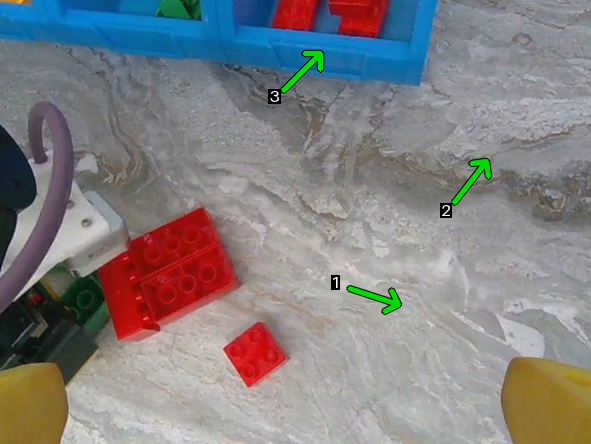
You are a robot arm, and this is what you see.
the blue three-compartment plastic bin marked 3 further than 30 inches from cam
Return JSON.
{"value": false}
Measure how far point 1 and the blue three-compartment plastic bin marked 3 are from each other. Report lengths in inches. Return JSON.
{"value_in": 7.4}
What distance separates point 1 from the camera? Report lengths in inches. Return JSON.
{"value_in": 12.8}
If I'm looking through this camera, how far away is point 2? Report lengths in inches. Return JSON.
{"value_in": 13.6}
